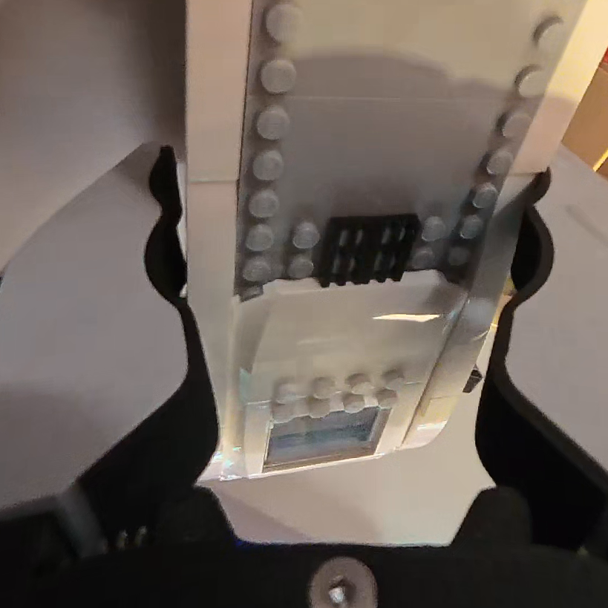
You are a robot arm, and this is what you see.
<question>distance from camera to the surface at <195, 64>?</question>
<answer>The surface at <195, 64> sits about 0.08 m away.</answer>
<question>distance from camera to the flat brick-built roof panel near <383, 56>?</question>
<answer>The flat brick-built roof panel near <383, 56> sits about 0.08 m away.</answer>
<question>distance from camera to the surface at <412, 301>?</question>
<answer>The surface at <412, 301> sits about 0.12 m away.</answer>
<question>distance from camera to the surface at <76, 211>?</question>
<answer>The surface at <76, 211> sits about 0.10 m away.</answer>
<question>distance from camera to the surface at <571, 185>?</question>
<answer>The surface at <571, 185> sits about 0.10 m away.</answer>
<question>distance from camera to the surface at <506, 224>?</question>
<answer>The surface at <506, 224> sits about 0.11 m away.</answer>
